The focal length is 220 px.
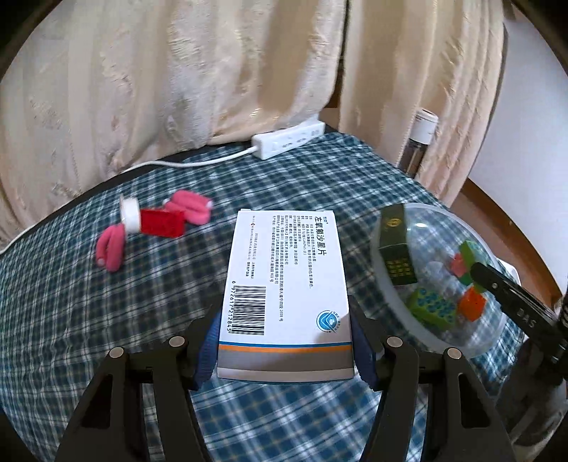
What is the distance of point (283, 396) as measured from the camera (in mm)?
152

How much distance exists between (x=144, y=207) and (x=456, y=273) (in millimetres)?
479

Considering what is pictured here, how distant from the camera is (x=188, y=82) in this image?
0.835ft

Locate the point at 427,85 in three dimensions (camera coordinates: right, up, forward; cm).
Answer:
(54.1, 59.0, 53.4)

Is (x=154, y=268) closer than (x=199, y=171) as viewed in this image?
Yes

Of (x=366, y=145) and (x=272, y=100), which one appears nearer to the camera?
(x=272, y=100)

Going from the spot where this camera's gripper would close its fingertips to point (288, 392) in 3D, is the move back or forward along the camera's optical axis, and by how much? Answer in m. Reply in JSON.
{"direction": "forward", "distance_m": 0.024}

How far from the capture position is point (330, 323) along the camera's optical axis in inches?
3.86

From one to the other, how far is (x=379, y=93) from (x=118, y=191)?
2.129 feet

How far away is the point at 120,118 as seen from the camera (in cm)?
27.5

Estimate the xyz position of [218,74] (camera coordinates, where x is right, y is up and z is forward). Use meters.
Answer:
(-0.115, 0.287, 0.283)

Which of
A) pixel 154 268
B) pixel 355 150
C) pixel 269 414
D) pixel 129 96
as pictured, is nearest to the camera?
pixel 269 414

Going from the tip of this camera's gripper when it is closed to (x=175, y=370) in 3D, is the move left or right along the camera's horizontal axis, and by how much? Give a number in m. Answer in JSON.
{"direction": "left", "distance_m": 0.037}

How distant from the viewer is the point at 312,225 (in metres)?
0.13

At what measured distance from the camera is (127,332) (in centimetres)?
17.1

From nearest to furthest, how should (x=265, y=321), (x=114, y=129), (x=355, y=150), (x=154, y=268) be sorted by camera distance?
(x=265, y=321) < (x=154, y=268) < (x=114, y=129) < (x=355, y=150)

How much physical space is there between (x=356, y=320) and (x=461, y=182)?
153.3 centimetres

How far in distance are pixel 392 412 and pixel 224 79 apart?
446mm

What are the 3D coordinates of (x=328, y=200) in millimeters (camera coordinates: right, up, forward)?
(65, 60, 319)

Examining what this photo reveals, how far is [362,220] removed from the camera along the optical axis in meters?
0.29

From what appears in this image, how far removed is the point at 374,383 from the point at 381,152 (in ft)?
2.04

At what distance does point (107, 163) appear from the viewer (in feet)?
1.06

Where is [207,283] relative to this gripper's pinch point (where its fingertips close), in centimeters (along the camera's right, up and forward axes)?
(-8.2, -1.0, 9.1)

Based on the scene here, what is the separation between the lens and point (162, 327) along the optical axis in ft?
0.60

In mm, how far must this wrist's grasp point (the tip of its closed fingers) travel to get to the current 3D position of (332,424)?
127

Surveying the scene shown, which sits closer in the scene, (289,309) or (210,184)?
(289,309)

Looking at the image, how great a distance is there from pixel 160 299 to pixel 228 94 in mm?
370
